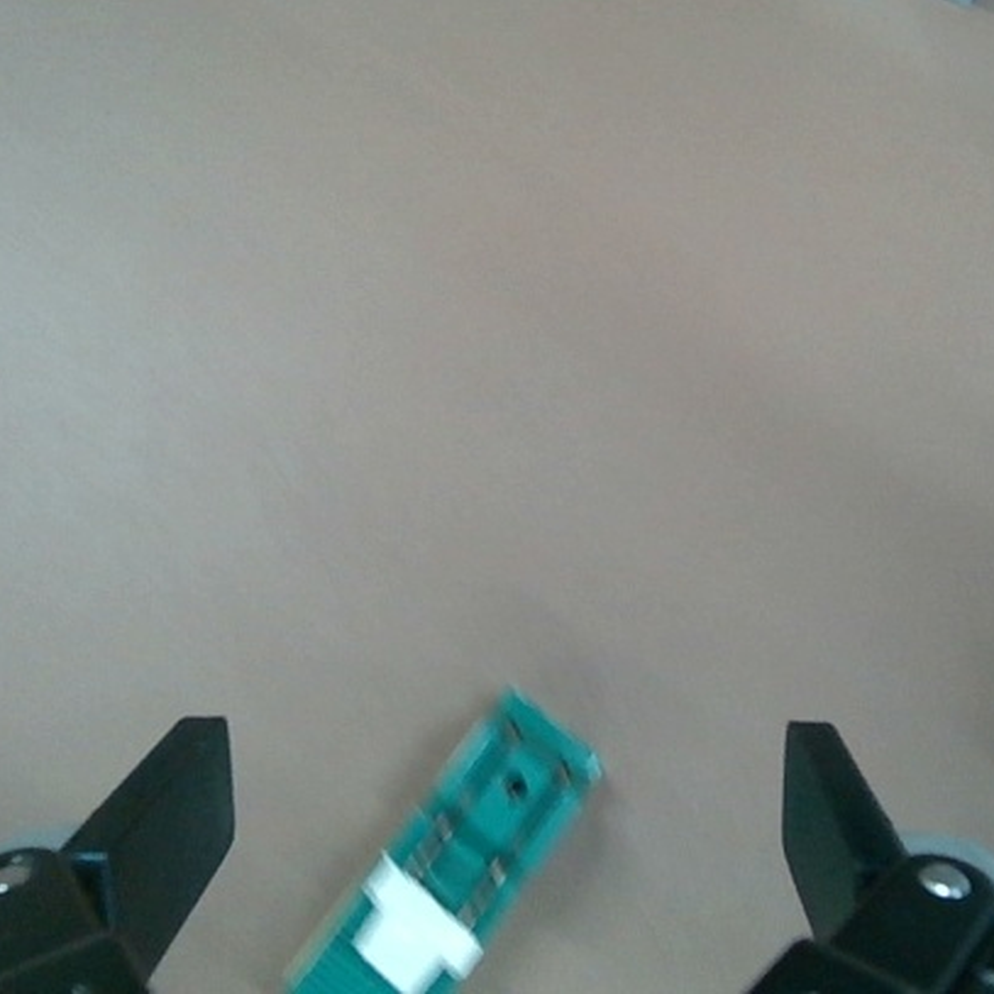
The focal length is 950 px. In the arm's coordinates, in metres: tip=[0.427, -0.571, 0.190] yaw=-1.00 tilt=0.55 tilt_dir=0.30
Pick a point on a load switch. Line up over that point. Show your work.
Load switch: at (450, 870)
Going straight down, the gripper lands at: (462, 817)
Gap right in the image ≈ -0.003 m
Gap up in the image ≈ -0.016 m
Image right, in the arm's axes = (cos(yaw), sin(yaw)) = (cos(-1.00), sin(-1.00)) = (0.540, -0.841)
Image up, in the arm's axes = (-sin(yaw), cos(yaw)) = (0.841, 0.540)
Move = gap right * image right + gap up * image up = -0.003 * (0.540, -0.841) + (-0.016) * (0.841, 0.540) = (-0.015, -0.006) m
Target = tip + move = (0.427, -0.571) + (-0.015, -0.006) = (0.412, -0.577) m
Distance to move = sqrt((-0.015)^2 + (-0.006)^2) = 0.016 m
Lined up already (within 0.02 m)? 0.016 < 0.02, so yes
